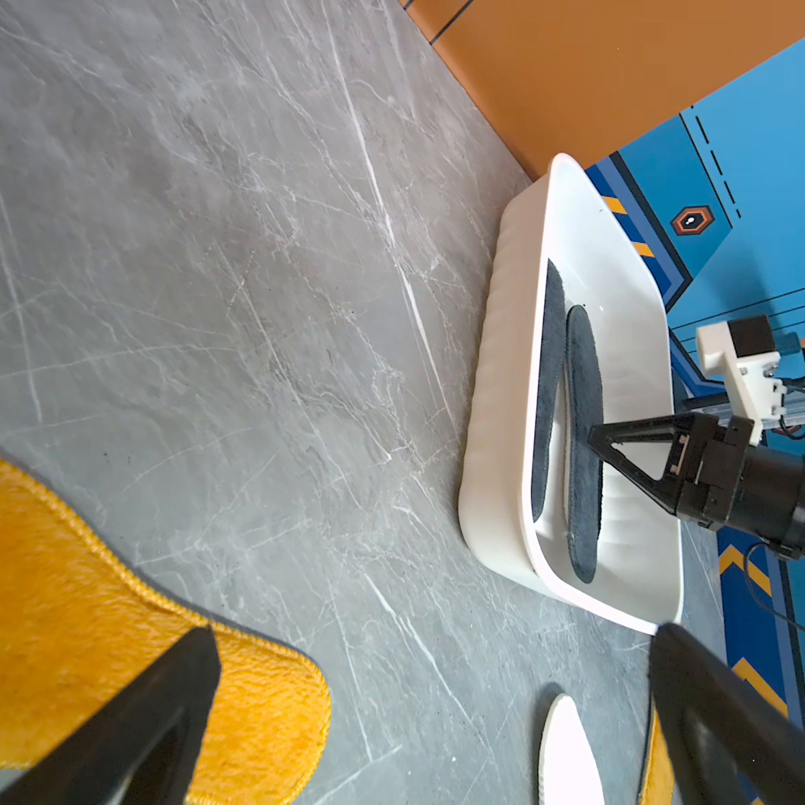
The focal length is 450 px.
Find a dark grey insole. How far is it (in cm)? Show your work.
Position in the image: (583, 367)
Edges: (584, 309), (585, 582)
Span in the image = sqrt((585 - 584)**2 + (582 - 309)**2) = 273 px
True span ~ 25.8 cm
Distance = focal length * true span / span in the image = 450 * 25.8 / 273 = 42.5 cm
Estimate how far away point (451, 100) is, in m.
0.42
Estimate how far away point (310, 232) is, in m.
0.28
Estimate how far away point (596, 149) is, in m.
0.49
